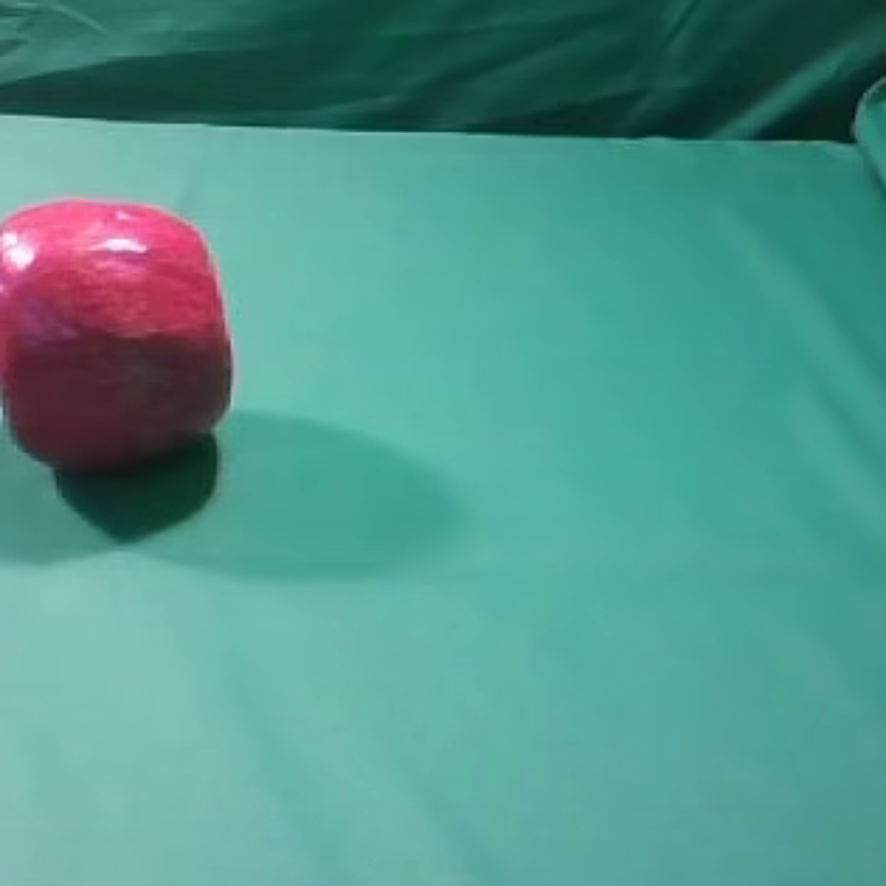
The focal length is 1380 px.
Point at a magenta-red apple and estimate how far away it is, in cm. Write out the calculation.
Pixel: (105, 316)
Opposite edges: (84, 200), (128, 464)
Span in pixels = √((128 - 84)² + (464 - 200)²) = 268 px
Real span ≈ 7.5 cm
Depth = focal length × real span / span in pixels = 1380 × 7.5 / 268 = 38.6 cm
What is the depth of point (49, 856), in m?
0.307
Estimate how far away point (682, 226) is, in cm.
58.4
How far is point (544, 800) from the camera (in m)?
0.322
